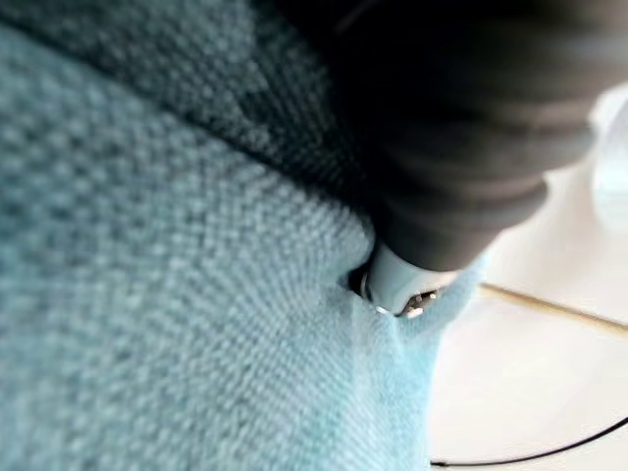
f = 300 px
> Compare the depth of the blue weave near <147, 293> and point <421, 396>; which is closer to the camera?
the blue weave near <147, 293>
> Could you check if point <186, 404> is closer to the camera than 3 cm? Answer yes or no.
no
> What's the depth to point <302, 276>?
8.2 cm
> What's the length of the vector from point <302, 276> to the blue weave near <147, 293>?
3.7 cm
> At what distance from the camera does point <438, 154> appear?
6.2 cm
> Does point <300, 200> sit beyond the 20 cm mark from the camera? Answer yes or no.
no
